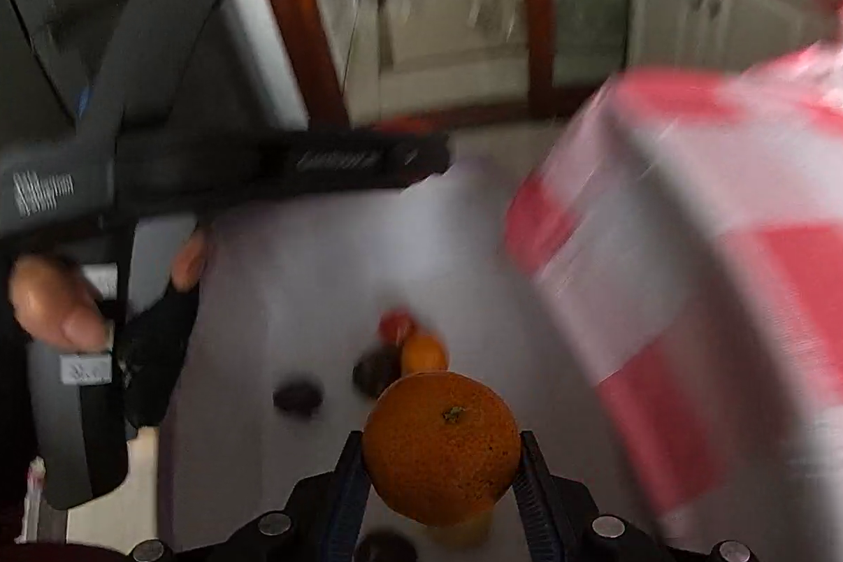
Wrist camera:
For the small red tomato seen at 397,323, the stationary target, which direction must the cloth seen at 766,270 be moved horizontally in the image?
left

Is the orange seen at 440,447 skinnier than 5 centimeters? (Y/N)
Y

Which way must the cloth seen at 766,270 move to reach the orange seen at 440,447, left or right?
left

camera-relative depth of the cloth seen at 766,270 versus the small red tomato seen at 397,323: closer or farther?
closer

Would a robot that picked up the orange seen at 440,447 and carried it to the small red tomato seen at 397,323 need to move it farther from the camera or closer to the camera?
farther

